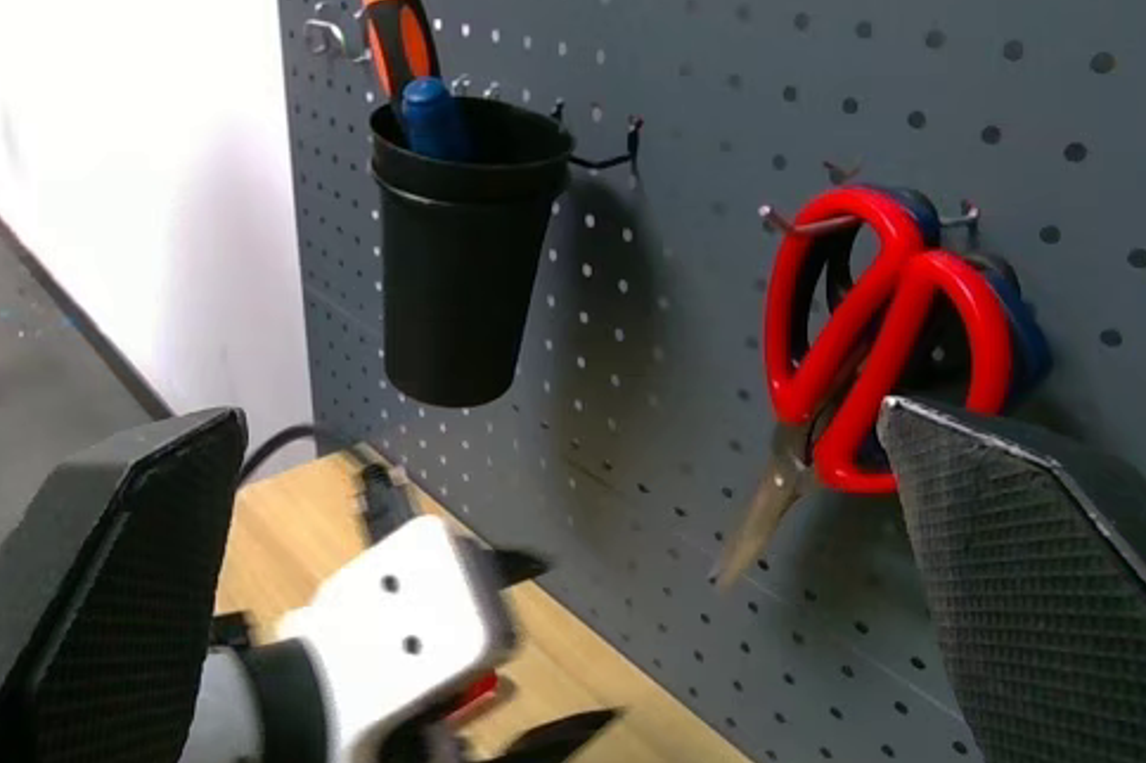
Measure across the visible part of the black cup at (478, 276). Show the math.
Physical size ≈ 13.1 cm
Edge pixels: (469, 97), (485, 400)
Size in the image = √((485 − 469)² + (400 − 97)²) = 303 px
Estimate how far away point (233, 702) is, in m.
0.301
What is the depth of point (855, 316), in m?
0.285
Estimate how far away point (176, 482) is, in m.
0.082
